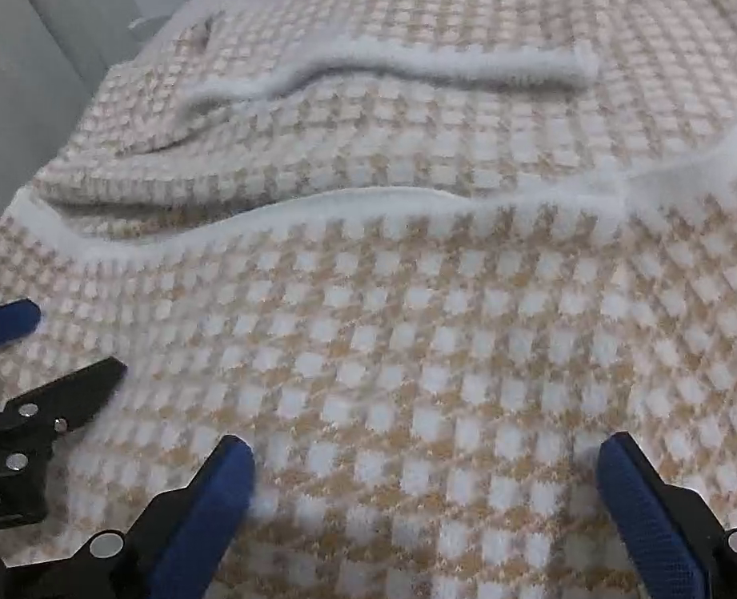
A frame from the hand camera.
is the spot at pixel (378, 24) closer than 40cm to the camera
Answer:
Yes
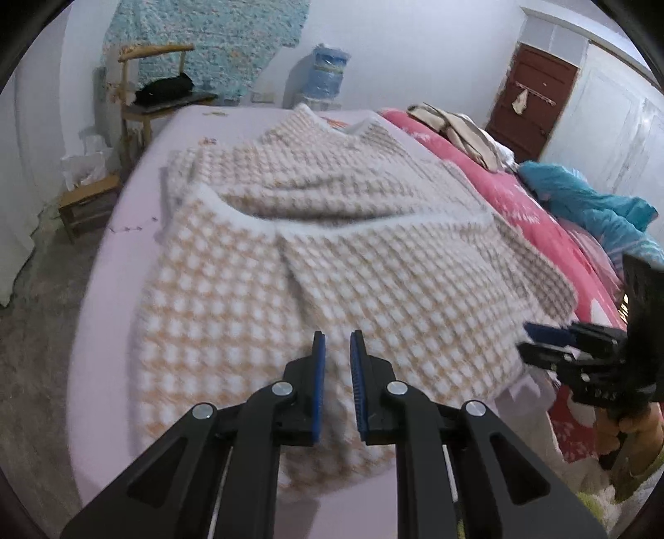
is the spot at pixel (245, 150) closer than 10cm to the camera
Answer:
No
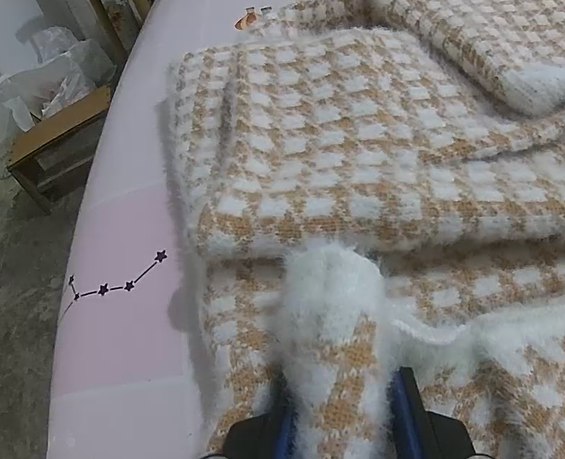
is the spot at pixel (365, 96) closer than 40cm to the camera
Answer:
Yes
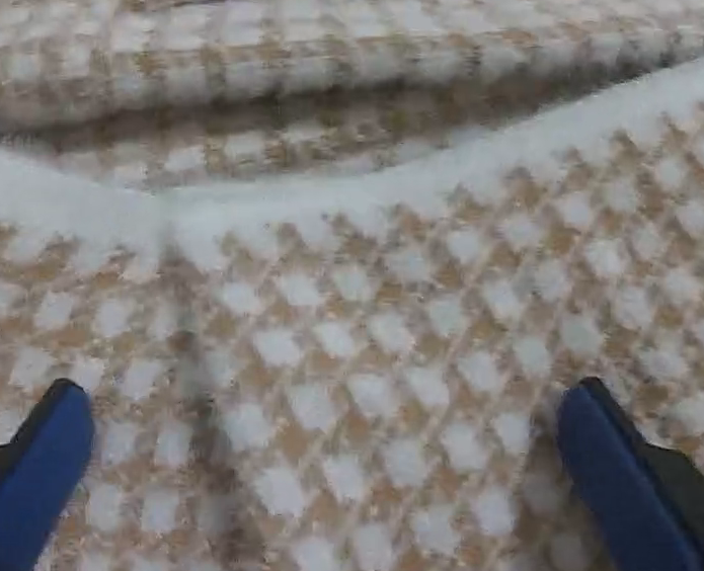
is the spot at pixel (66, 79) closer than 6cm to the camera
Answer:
No
